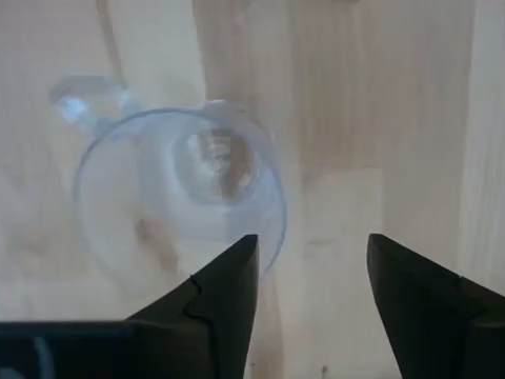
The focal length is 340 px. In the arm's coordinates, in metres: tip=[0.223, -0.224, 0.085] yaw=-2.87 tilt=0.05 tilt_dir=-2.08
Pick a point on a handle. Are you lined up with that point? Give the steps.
Handle: at (93, 100)
Going straight down, the gripper lands at: (295, 177)
Offset right in the picture ~ -0.109 m
Offset up in the picture ~ 0.045 m
Picture right, in the arm's axes = (cos(yaw), sin(yaw)) = (cos(-2.87), sin(-2.87)) = (-0.963, -0.268)
Picture up, in the arm's axes = (-sin(yaw), cos(yaw)) = (0.268, -0.963)
Move = offset right * picture right + offset up * picture up = -0.109 * (-0.963, -0.268) + 0.045 * (0.268, -0.963) = (0.117, -0.014) m
Goal = tip + move = (0.223, -0.224) + (0.117, -0.014) = (0.340, -0.238) m
Length of the move = sqrt(0.117**2 + (-0.014)**2) = 0.118 m
Lined up (within 0.02 m)? 0.118 >= 0.02, so no
